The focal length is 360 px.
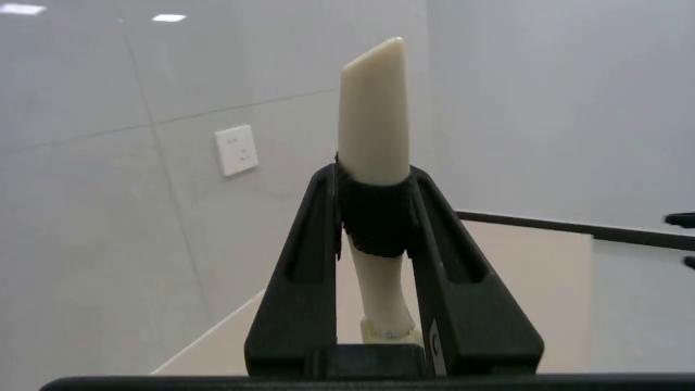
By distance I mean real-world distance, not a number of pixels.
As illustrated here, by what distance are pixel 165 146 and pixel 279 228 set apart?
0.321 meters

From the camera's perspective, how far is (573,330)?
57.8 centimetres

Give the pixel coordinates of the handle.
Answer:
(374, 109)

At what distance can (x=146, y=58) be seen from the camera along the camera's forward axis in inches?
21.57

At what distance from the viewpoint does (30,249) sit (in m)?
0.443

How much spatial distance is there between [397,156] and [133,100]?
0.581 m

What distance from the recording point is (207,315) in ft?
2.198

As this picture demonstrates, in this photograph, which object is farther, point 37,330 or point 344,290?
point 344,290

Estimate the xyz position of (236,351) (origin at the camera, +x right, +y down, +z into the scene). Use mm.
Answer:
(-197, 268, 628)

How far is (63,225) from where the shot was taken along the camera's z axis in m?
0.471

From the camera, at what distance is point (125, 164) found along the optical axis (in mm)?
535

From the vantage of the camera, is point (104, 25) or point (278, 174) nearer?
point (104, 25)

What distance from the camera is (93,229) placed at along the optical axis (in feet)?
1.644

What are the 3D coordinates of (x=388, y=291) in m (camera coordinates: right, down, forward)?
(0.014, 0.031, 0.121)

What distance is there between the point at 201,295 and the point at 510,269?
2.088 ft

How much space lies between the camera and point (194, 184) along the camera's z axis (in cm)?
63.8

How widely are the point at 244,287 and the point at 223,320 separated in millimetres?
78
